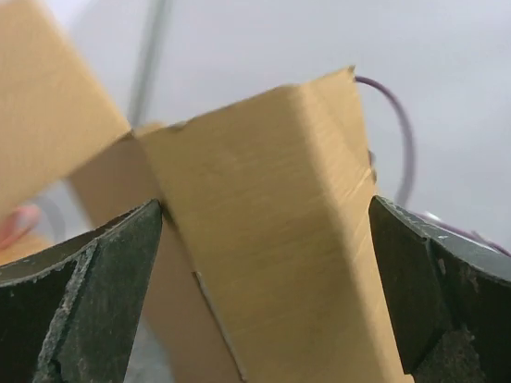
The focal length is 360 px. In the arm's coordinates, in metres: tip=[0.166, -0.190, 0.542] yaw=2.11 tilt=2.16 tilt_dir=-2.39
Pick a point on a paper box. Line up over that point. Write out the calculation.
Paper box: at (265, 177)
Where the gripper would land: (250, 251)
Offset right in the picture ≈ -0.004 m
Offset up in the picture ≈ 0.000 m
Picture right, in the arm's axes = (cos(yaw), sin(yaw)) = (cos(2.11), sin(2.11)) = (-0.513, 0.858)
Picture up, in the arm's axes = (-sin(yaw), cos(yaw)) = (-0.858, -0.513)
Move = offset right × picture right + offset up × picture up = -0.004 × (-0.513, 0.858) + 0.000 × (-0.858, -0.513) = (0.002, -0.003) m
Target = tip + move = (0.166, -0.190) + (0.002, -0.003) = (0.168, -0.193) m
Distance to move = √(0.002² + (-0.003)²) = 0.004 m
Lined up to begin with (within 0.02 m)? 0.004 < 0.02, so yes
